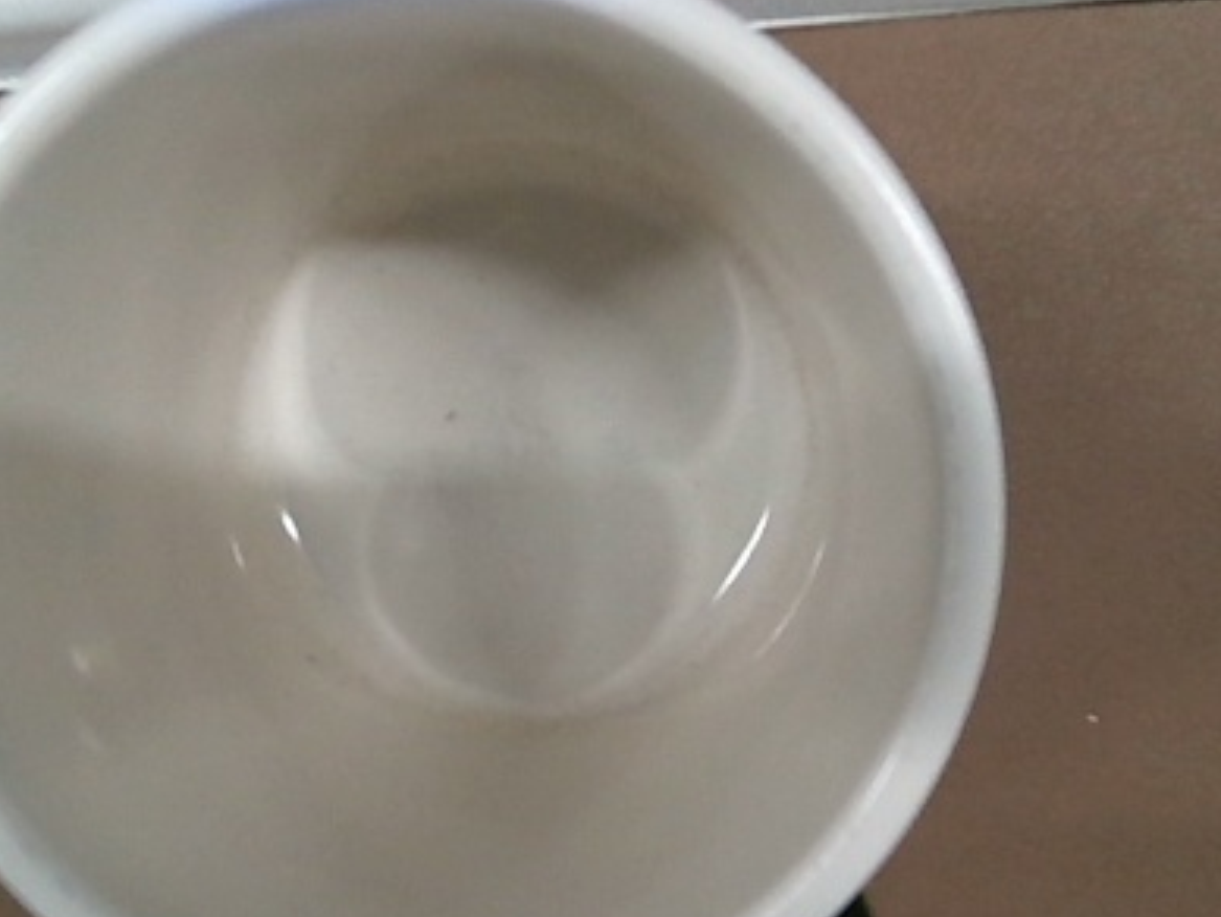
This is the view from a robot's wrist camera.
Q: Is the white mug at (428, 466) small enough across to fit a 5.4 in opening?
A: Yes
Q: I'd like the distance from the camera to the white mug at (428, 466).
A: Around 0.172 m
